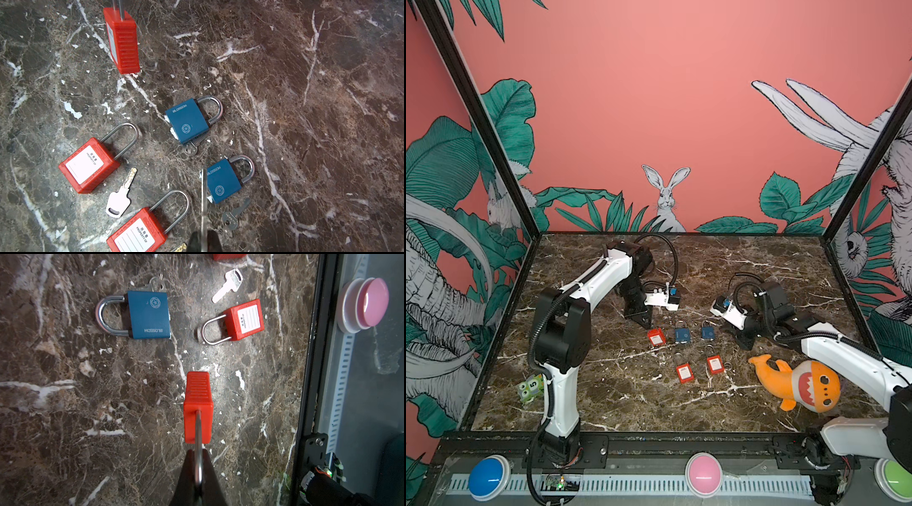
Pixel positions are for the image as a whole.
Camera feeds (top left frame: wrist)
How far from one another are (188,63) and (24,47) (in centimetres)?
22.8

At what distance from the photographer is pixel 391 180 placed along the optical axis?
0.22 m

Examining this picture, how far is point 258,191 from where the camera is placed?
209mm

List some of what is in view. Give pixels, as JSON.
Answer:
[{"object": "flat silver key", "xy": [202, 194]}]

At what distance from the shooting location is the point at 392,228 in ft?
0.67

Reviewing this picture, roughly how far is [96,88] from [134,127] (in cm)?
8.1

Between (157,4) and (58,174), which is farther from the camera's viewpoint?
(157,4)

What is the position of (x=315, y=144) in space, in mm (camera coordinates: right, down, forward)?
(149, 23, 233)

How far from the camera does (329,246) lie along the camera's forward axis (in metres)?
0.19

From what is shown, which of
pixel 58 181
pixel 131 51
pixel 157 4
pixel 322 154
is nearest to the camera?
pixel 131 51

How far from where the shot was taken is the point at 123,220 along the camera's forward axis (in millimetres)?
191

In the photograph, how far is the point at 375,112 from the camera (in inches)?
9.96

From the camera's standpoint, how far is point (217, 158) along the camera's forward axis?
0.22 m

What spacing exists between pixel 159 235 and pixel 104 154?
101 mm

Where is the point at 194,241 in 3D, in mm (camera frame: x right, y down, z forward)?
(-3, 50, 78)

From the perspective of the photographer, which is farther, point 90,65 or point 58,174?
point 90,65

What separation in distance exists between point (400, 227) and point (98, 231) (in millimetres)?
351

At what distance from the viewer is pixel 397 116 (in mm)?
253
